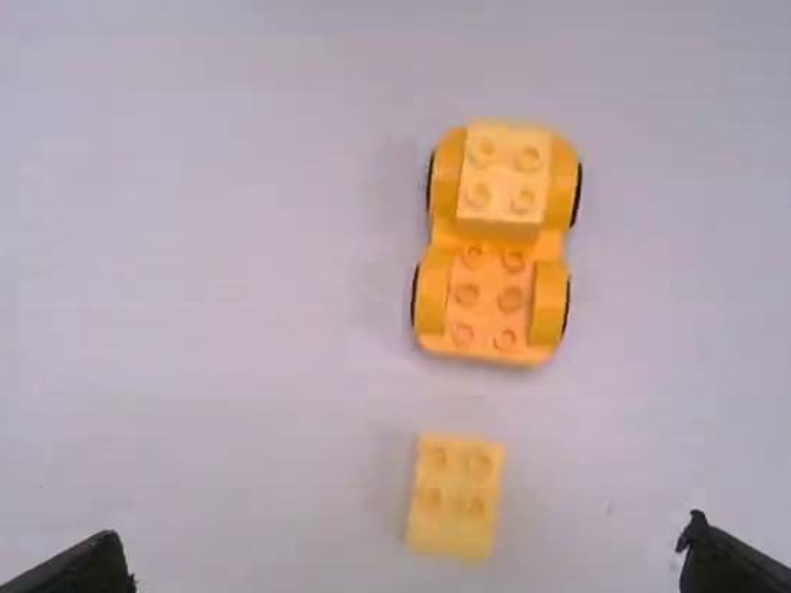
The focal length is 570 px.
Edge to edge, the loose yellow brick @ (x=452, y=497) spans 3.3 centimetres.
